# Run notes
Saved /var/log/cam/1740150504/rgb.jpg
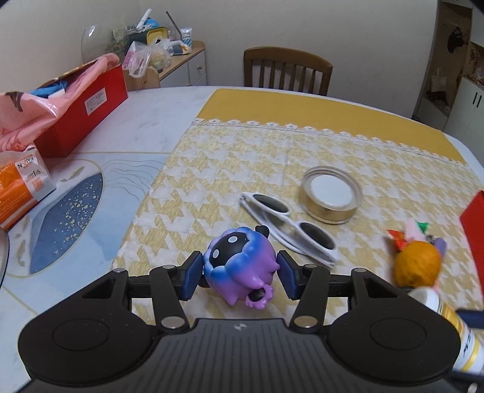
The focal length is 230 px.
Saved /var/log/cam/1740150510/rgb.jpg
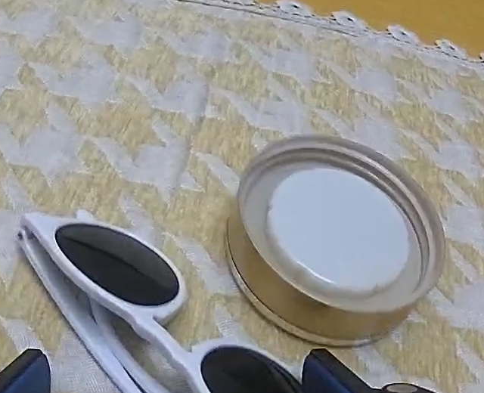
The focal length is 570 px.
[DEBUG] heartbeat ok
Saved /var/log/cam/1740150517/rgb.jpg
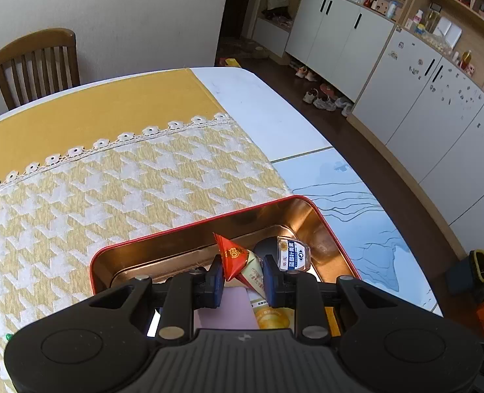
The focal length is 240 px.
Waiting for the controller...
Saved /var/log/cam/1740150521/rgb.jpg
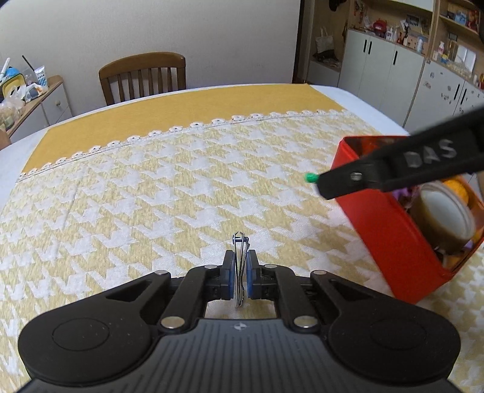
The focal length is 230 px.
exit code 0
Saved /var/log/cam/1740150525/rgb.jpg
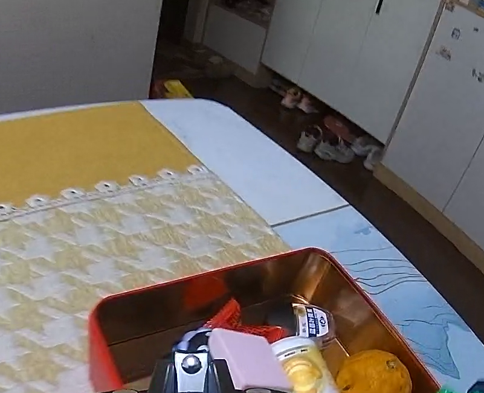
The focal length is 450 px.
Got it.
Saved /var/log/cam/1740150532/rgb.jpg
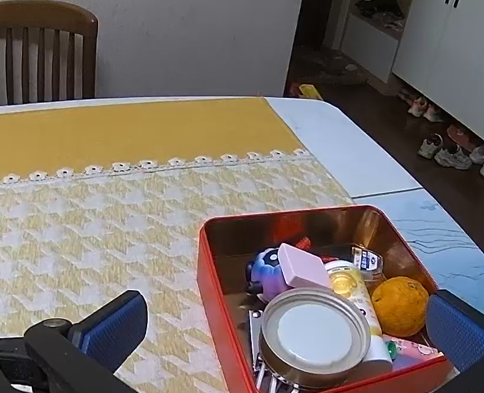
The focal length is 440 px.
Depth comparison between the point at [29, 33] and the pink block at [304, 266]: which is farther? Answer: My answer is the point at [29, 33].
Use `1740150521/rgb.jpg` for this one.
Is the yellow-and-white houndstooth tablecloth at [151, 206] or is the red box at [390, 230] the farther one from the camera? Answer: Probably the yellow-and-white houndstooth tablecloth.
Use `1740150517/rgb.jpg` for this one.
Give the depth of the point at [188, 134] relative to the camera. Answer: I'd estimate 31.1 cm.
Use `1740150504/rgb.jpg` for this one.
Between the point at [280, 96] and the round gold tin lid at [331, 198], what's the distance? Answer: ~34.4 cm
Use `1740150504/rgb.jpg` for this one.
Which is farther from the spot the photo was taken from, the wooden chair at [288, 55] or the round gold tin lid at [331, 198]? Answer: The wooden chair.
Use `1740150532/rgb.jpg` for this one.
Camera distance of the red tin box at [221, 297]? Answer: I'd estimate 31.6 cm.
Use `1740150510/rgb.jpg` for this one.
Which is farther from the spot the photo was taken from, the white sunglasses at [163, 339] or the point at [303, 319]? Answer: Farther: the point at [303, 319]
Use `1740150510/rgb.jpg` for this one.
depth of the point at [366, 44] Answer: 31.6 cm or so.
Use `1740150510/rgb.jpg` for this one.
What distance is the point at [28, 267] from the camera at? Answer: That's 17.8 cm.
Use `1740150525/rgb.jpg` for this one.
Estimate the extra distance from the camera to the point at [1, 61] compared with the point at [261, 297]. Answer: Around 71.9 cm deeper.
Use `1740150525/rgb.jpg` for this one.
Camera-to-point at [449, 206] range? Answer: The camera is 190.4 cm from the point at [449, 206].
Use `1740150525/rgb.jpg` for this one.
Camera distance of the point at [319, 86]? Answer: That's 239.5 cm.
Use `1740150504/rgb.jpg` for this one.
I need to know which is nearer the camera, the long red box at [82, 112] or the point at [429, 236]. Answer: That's the point at [429, 236].
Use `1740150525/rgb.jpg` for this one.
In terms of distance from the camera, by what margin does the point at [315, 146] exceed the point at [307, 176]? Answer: Estimated 168.8 cm.
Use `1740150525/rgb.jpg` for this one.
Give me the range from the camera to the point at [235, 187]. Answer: Estimated at 48.5 cm.
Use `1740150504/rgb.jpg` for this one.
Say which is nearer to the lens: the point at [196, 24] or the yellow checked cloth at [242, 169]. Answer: The yellow checked cloth at [242, 169], by the look of it.
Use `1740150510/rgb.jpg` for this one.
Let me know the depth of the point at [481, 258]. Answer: 22.8 cm or so.
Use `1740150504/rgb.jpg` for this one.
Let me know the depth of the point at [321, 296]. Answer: Estimated at 7.5 cm.
